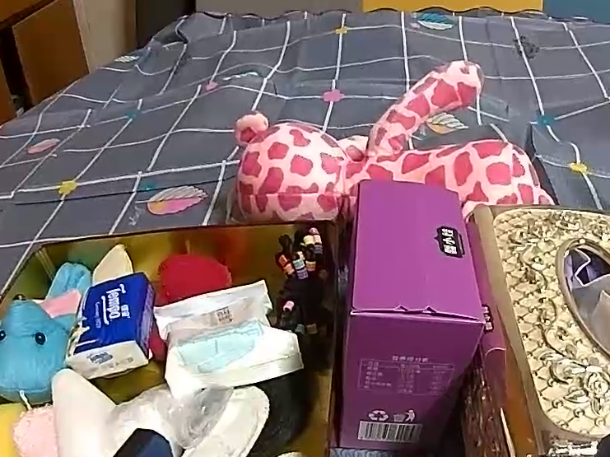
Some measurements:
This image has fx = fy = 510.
Query: how far is the purple cardboard carton @ 412,317 from the ornate silver metal tissue box @ 601,358 in real life
Measure in cm.
Result: 8.5 centimetres
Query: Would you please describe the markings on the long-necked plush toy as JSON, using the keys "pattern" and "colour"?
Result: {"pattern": "irregular patches", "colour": "darker pink on light pink"}
Query: Depth estimate for the purple cardboard carton @ 412,317, please. Measure in cm.
Result: 21.3 centimetres
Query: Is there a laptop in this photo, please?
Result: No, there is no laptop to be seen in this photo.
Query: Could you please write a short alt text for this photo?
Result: Boxes of assorted items and a plush toy rest on a bed with a patterned cover.
Query: Judging by the image, how wide do you think the purple cardboard carton @ 412,317 is, in cm?
Result: 6.1 centimetres
Query: So how far away from us is the ornate silver metal tissue box @ 601,358 in this picture, in cm?
Result: 20.4 centimetres
